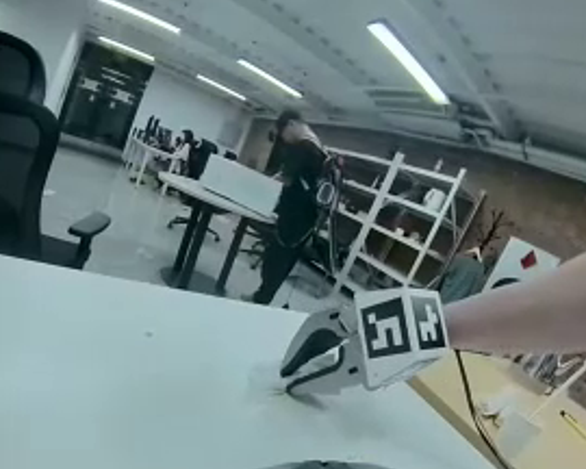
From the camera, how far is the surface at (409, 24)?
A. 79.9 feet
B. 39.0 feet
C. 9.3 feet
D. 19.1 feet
C. 9.3 feet
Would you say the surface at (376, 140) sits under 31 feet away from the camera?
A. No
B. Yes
B. Yes
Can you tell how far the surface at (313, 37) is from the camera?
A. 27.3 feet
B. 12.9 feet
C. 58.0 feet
B. 12.9 feet
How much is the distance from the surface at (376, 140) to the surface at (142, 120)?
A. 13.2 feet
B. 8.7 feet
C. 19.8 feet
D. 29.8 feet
A. 13.2 feet
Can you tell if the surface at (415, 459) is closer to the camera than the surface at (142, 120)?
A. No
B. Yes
B. Yes
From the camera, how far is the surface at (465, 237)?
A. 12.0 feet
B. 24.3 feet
A. 12.0 feet
